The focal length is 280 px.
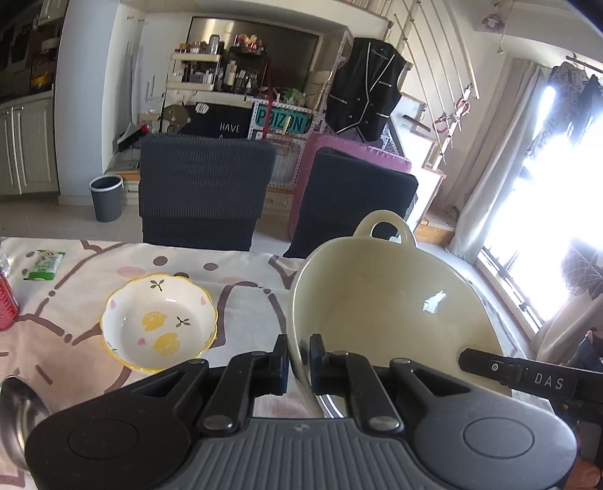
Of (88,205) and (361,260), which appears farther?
(88,205)

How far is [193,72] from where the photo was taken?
140.8 cm

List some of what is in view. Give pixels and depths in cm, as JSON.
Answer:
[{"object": "lemon-print bowl", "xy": [158, 320], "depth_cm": 34.8}, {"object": "cream handled bowl", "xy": [392, 301], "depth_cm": 21.3}]

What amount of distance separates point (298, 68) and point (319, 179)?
5.199 ft

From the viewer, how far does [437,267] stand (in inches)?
8.49

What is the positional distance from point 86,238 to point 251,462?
6.546ft

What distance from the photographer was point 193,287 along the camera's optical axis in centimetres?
37.0

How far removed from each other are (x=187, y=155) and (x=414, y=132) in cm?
180.1

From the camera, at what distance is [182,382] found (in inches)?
3.01

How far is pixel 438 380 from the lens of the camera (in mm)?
78

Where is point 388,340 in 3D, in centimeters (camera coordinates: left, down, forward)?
(-6.5, 4.9, 19.9)

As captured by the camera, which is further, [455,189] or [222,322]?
[455,189]

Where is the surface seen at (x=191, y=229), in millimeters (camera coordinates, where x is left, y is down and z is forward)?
(352, -148, 853)

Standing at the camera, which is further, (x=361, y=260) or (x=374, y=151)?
(x=374, y=151)

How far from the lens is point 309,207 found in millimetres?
984

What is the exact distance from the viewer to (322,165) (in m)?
0.875

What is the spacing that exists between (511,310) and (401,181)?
2.114 m

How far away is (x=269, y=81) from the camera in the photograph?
1665 mm
